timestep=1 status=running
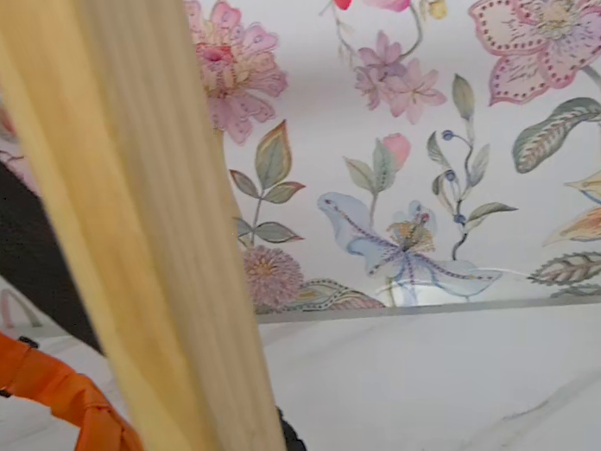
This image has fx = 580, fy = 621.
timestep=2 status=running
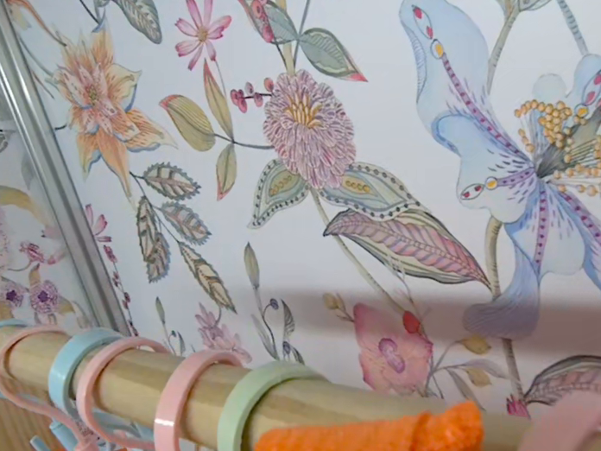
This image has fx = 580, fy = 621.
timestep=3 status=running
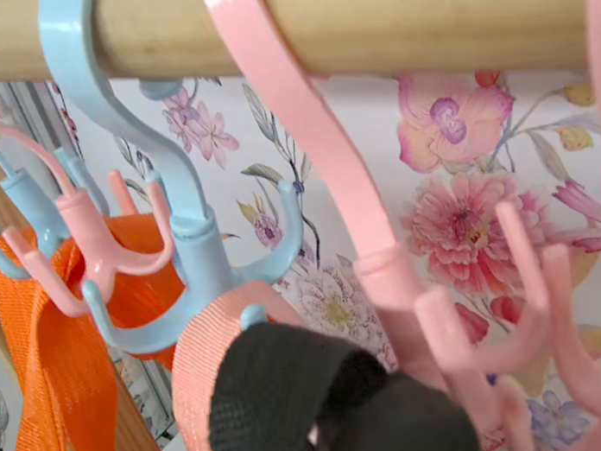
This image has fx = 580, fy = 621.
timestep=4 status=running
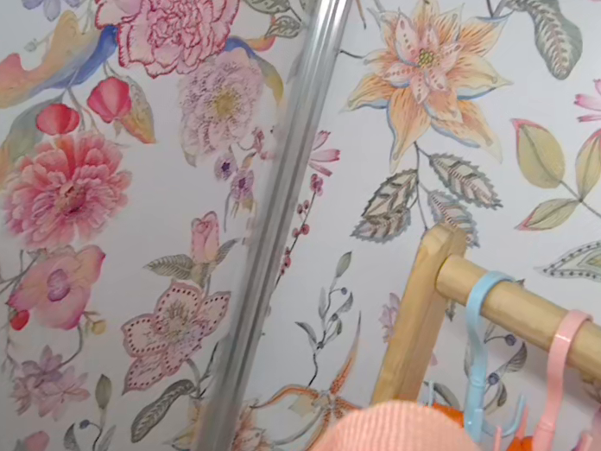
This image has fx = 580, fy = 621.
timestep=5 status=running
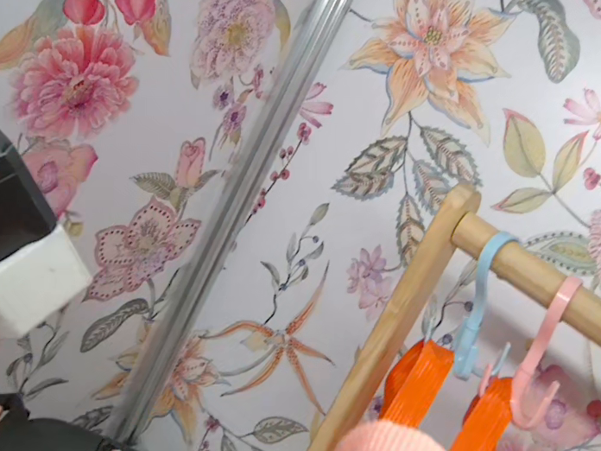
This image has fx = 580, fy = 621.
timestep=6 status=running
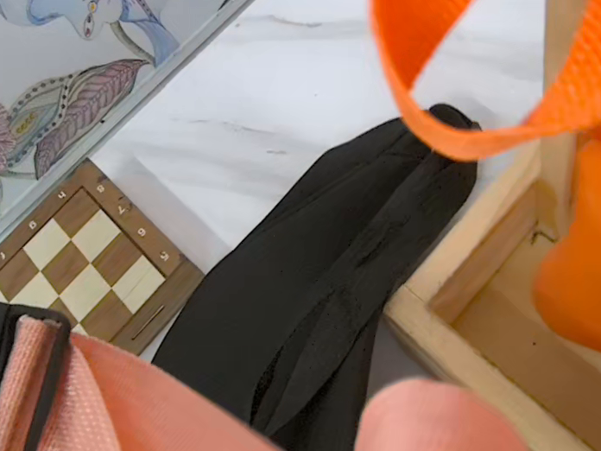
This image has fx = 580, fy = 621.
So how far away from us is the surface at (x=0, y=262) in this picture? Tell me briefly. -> 384 mm from the camera.
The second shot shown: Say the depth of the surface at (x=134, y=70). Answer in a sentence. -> The camera is 622 mm from the surface at (x=134, y=70).
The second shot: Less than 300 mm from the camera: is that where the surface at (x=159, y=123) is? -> No.
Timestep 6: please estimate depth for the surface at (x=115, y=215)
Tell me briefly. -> Roughly 373 mm from the viewpoint.
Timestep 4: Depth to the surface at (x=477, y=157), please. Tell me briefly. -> Roughly 651 mm.
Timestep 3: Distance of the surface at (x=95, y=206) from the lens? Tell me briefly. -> Depth: 230 mm.
